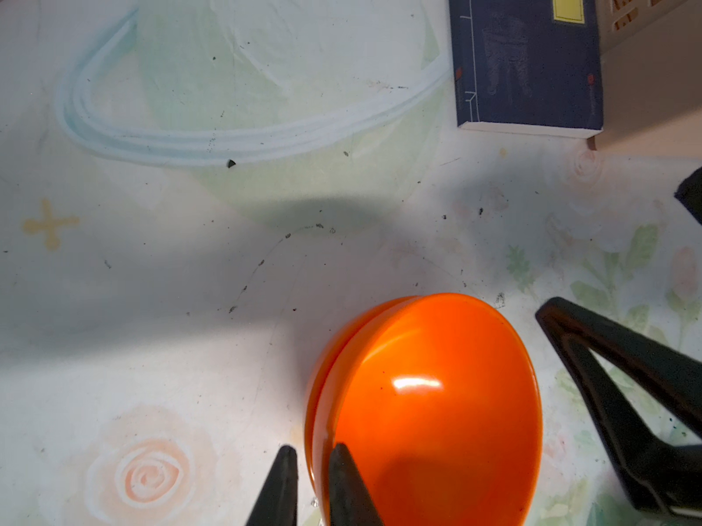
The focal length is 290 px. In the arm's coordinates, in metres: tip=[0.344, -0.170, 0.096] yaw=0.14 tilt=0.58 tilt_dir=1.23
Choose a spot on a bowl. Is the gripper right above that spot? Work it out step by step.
Bowl: at (426, 391)
Spot straight below the gripper: (313, 448)
Offset right in the image ≈ 0.064 m
Offset up in the image ≈ 0.002 m
Image right, in the arm's axes = (cos(yaw), sin(yaw)) = (cos(0.14), sin(0.14)) = (0.990, 0.140)
Image up, in the arm's axes = (-sin(yaw), cos(yaw)) = (-0.140, 0.990)
Move = offset right * image right + offset up * image up = 0.064 * (0.990, 0.140) + 0.002 * (-0.140, 0.990) = (0.063, 0.011) m
Target = tip + move = (0.344, -0.170) + (0.063, 0.011) = (0.407, -0.159) m
Length of the move = sqrt(0.063^2 + 0.011^2) = 0.064 m
Lined up (within 0.02 m)? 0.064 >= 0.02, so no
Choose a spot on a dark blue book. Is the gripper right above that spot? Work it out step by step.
Dark blue book: at (525, 44)
Spot straight below the gripper: (313, 448)
Offset right in the image ≈ 0.185 m
Offset up in the image ≈ 0.218 m
Image right, in the arm's axes = (cos(yaw), sin(yaw)) = (cos(0.14), sin(0.14)) = (0.990, 0.140)
Image up, in the arm's axes = (-sin(yaw), cos(yaw)) = (-0.140, 0.990)
Move = offset right * image right + offset up * image up = 0.185 * (0.990, 0.140) + 0.218 * (-0.140, 0.990) = (0.153, 0.242) m
Target = tip + move = (0.344, -0.170) + (0.153, 0.242) = (0.497, 0.072) m
Length of the move = sqrt(0.153^2 + 0.242^2) = 0.286 m
Lined up (within 0.02 m)? 0.286 >= 0.02, so no
